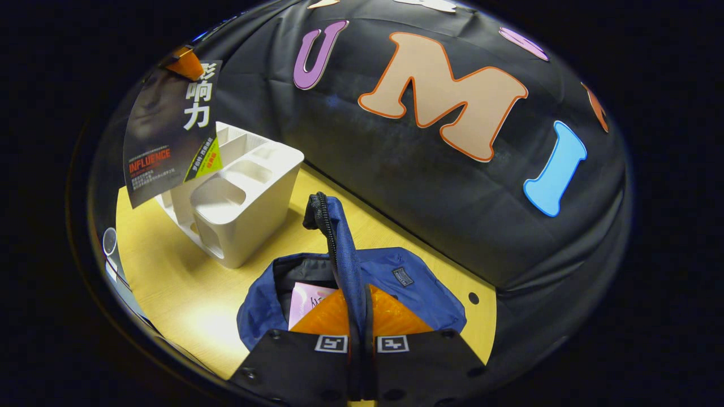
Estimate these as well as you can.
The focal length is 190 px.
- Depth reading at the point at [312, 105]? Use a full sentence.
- The distance from the camera to the point at [312, 105] is 17.7 inches.
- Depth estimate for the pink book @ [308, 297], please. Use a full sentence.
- The z-distance from the camera to the pink book @ [308, 297] is 9.4 inches.
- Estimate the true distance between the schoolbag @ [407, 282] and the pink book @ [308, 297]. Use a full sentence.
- As the crow flies, the schoolbag @ [407, 282] to the pink book @ [308, 297] is 8.3 inches.
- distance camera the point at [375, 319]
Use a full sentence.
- The point at [375, 319] is at a depth of 3.4 inches.
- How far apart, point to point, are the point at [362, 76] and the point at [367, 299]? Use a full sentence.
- The distance from the point at [362, 76] to the point at [367, 299] is 19.7 inches.
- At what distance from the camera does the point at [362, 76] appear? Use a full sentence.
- In this image, the depth of the point at [362, 76] is roughly 13.2 inches.
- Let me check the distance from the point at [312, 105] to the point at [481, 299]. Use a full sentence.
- A straight line from the point at [312, 105] to the point at [481, 299] would be 35.1 inches long.
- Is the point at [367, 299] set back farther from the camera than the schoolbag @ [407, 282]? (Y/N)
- N
